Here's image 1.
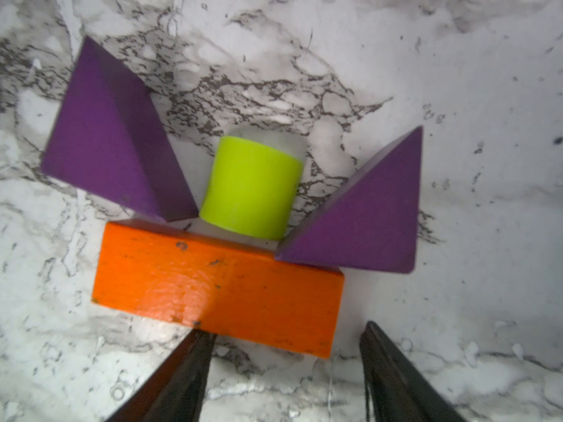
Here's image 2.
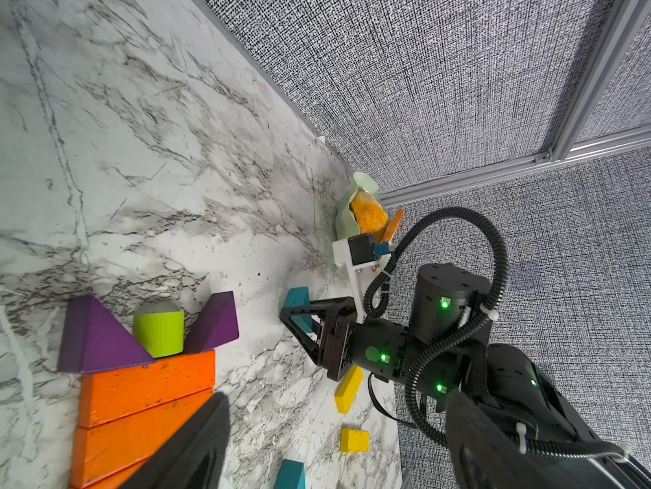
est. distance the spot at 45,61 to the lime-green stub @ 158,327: 6.8 inches.
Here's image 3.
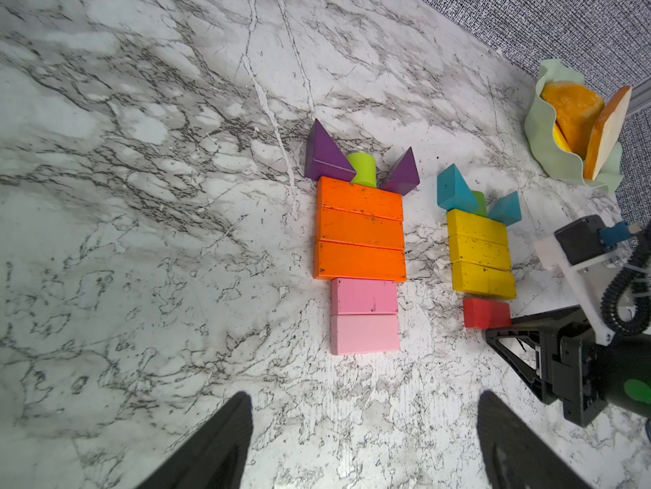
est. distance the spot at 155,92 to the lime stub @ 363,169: 6.9 inches.
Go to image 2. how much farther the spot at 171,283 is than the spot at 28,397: 3.1 inches.
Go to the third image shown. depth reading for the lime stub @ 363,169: 10.4 inches.
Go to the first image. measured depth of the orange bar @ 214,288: 3.3 inches.
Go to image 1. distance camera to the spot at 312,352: 3.3 inches.
